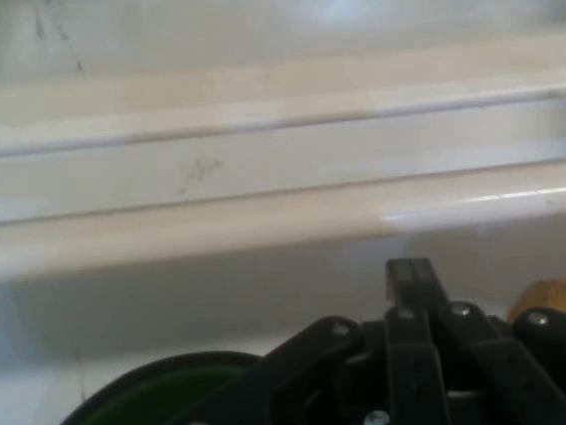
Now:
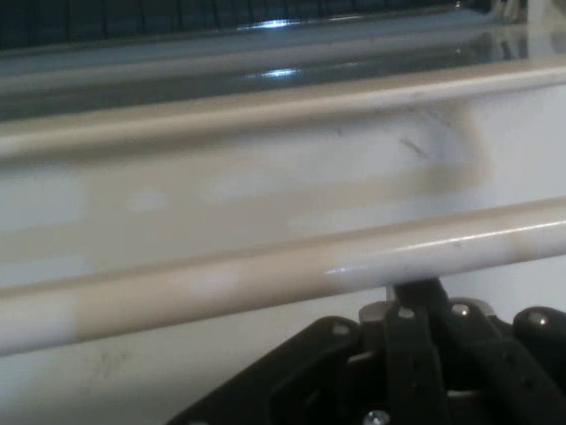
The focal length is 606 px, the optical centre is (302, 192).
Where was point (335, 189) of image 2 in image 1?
[429, 14]
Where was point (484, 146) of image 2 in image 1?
out of view
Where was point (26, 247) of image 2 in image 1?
[117, 56]
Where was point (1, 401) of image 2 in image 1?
[102, 198]
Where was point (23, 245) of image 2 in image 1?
[114, 54]
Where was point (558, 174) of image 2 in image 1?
out of view
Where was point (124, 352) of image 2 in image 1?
[215, 162]
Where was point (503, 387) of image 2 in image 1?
on the gripper
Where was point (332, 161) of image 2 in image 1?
out of view
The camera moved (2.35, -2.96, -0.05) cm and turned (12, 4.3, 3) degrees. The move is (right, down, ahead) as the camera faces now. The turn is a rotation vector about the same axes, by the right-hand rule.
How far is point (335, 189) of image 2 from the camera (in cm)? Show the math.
In image 1: (429, 14)
Lens distortion: small
Without the rotation = (429, 14) rotated by (-12, -4.3, -3) degrees = (372, 142)
Shift in y = 142 - 189 = -47 px
Pixels from centre = 142 - 192 = -50 px
Depth = (focal length * move down - pixels from centre * move ahead) / shift = (606 * (-2.96) - (-50) * (-0.05)) / (-47) = (-1793.76 - 2.5) / (-47) = -1796.26 / (-47) = 38.2 cm
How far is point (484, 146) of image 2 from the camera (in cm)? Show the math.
In image 1: out of view, so can't triangulate
Depth ≈ 41.2 cm
